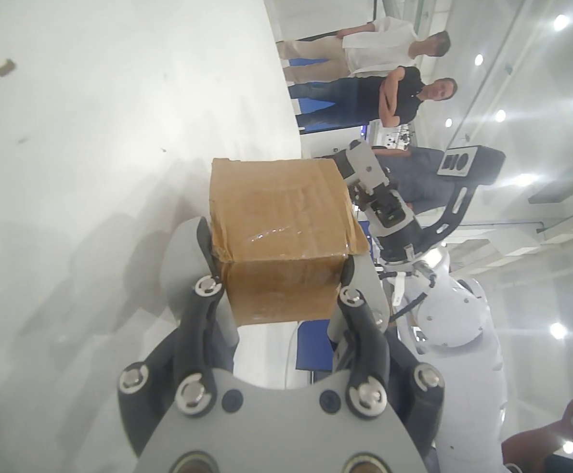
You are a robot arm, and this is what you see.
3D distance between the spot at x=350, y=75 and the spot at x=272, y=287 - 2.50m
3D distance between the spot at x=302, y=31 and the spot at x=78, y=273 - 3.36m
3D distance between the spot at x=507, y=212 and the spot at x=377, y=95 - 5.24m
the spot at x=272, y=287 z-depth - 0.11m
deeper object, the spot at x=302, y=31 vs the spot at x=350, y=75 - the spot at x=302, y=31
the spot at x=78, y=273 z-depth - 0.09m
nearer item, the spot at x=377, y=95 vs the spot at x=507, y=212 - the spot at x=377, y=95
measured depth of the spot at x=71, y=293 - 0.09m
